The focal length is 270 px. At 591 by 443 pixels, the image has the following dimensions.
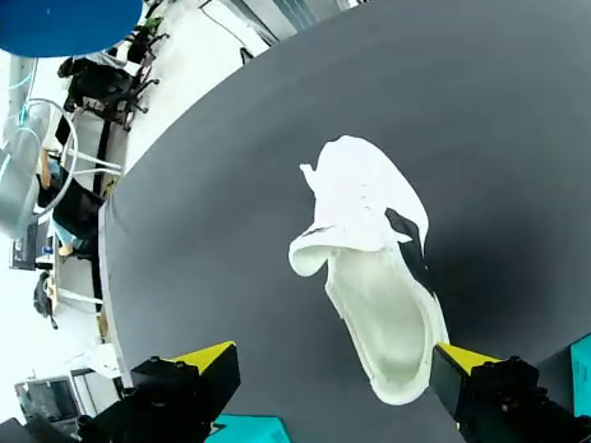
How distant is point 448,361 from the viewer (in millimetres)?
74

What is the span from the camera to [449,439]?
21.5 centimetres

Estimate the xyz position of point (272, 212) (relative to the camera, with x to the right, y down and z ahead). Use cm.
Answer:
(-3.4, -1.3, 39.8)

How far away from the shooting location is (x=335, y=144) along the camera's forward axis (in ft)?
0.996

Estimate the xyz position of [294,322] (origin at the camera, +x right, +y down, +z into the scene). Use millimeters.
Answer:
(-4, 137, 353)

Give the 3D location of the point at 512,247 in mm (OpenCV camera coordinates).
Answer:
(241, 24, 230)

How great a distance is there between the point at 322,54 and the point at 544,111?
0.367m

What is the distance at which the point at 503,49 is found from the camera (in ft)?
0.843

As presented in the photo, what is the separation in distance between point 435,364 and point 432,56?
1.346ft

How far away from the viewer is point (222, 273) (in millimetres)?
432

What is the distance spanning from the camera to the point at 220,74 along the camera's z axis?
1861mm

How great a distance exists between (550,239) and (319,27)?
0.524 meters

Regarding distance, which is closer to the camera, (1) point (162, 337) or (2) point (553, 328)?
(2) point (553, 328)

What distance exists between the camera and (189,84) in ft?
6.841

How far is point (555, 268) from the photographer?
0.195 m

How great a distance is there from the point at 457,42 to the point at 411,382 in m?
0.461

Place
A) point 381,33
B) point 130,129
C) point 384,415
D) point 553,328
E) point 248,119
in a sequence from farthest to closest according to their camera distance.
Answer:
point 130,129
point 248,119
point 381,33
point 384,415
point 553,328

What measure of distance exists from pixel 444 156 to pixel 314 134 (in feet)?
0.613

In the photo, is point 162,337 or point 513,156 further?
point 162,337

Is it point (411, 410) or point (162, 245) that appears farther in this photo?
point (162, 245)

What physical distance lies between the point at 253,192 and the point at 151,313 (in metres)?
0.390

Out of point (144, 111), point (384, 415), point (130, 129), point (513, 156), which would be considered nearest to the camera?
point (513, 156)

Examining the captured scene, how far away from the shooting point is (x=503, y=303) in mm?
224
